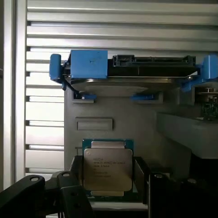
the small raised block seen at column 94, row 123 aperture needed (inches): 0.8
camera-to-blue-framed hard drive seen at column 129, row 68 distance (inches): 5.1
range to the small raised block seen at column 94, row 123 (inches): 10.6
the cpu seen at column 107, row 169 distance from lens (inches): 5.7
the small raised block seen at column 94, row 123 span (inches): 2.2
